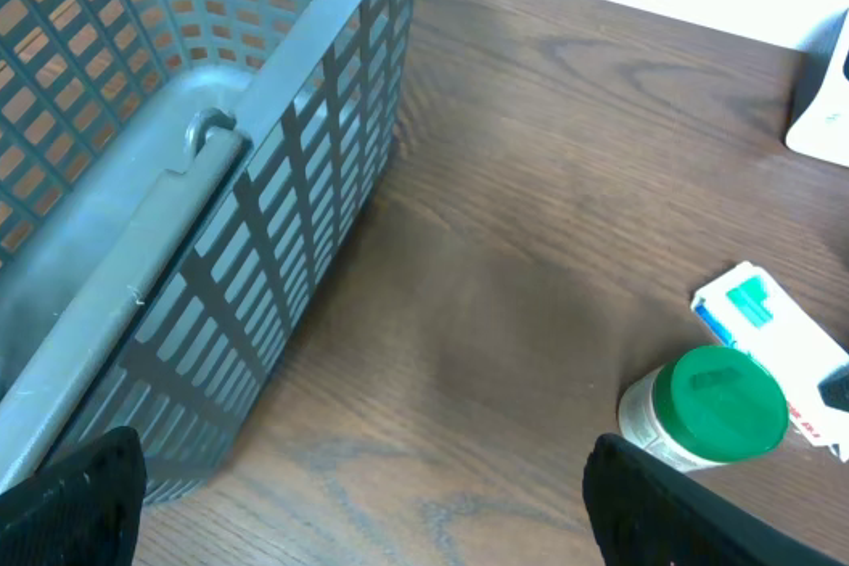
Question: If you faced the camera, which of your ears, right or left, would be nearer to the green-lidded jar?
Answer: left

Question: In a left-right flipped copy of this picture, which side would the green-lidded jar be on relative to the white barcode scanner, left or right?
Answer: right

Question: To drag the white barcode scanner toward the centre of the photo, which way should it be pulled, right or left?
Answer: left

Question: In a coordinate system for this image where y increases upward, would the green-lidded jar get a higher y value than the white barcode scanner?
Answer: no

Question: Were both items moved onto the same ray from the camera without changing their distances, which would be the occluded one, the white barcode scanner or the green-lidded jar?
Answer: the white barcode scanner

